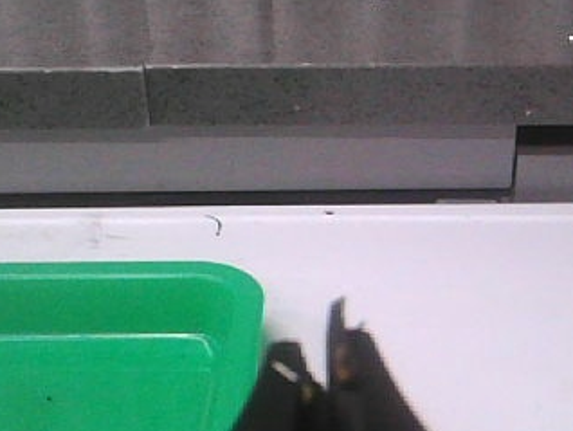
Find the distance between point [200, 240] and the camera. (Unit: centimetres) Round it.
about 53 cm
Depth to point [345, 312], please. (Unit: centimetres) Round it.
about 46 cm
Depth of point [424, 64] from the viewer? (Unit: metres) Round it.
about 0.52 m
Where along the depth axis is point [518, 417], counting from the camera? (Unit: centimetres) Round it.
about 39 cm
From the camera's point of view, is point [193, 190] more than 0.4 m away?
yep
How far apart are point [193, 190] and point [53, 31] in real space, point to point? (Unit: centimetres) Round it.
about 15 cm
